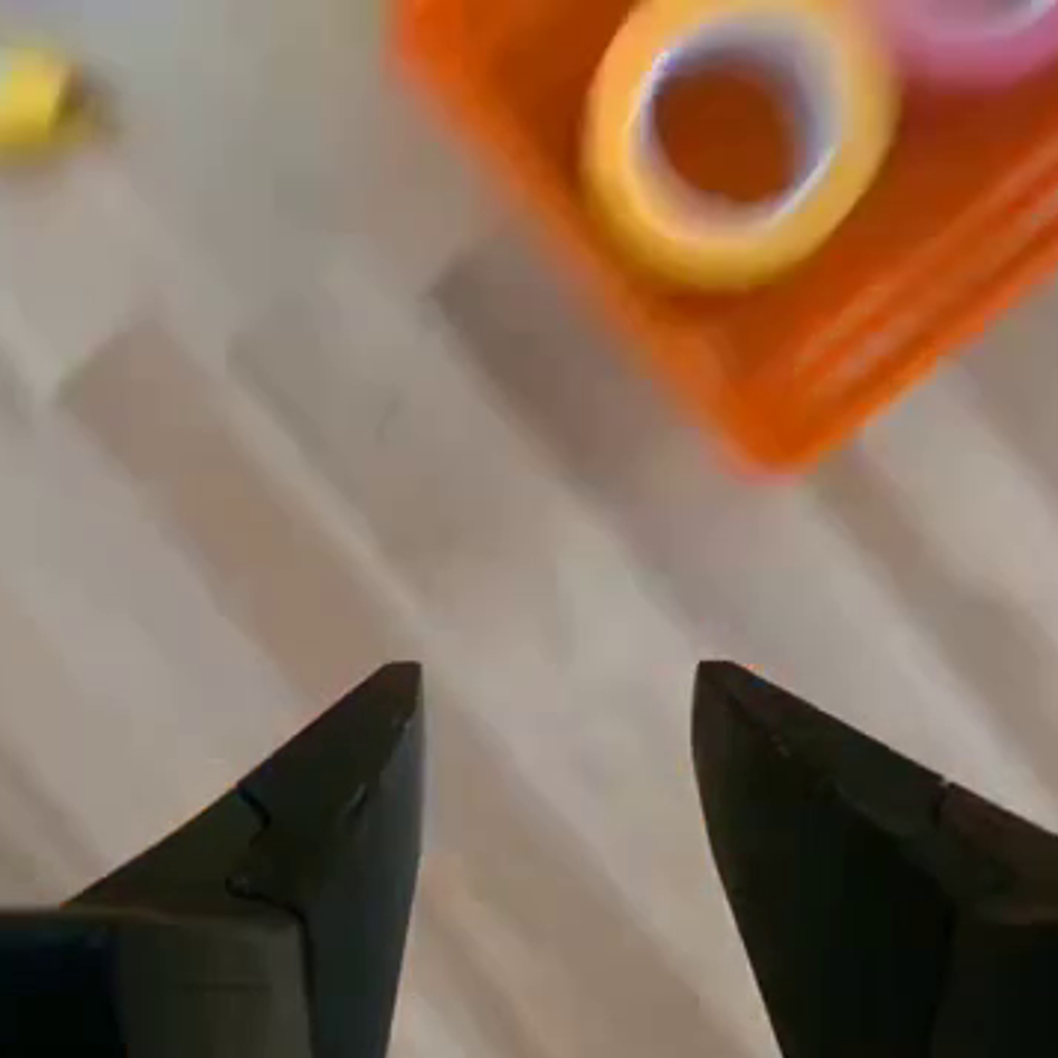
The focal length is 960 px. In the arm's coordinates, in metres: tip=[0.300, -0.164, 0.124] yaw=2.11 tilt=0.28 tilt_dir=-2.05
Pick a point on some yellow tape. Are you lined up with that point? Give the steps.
Yellow tape: pixel (742, 125)
Spot straight below the gripper: (604, 544)
Offset right in the picture ≈ 0.029 m
Offset up in the picture ≈ 0.098 m
Picture right, in the arm's axes = (cos(yaw), sin(yaw)) = (cos(2.11), sin(2.11)) = (-0.513, 0.858)
Picture up, in the arm's axes = (-sin(yaw), cos(yaw)) = (-0.858, -0.513)
Move = offset right * picture right + offset up * picture up = 0.029 * (-0.513, 0.858) + 0.098 * (-0.858, -0.513) = (-0.099, -0.025) m
Goal = tip + move = (0.300, -0.164) + (-0.099, -0.025) = (0.201, -0.189) m
Length of the move = sqrt((-0.099)^2 + (-0.025)^2) = 0.102 m
Lined up (within 0.02 m)? 0.102 >= 0.02, so no
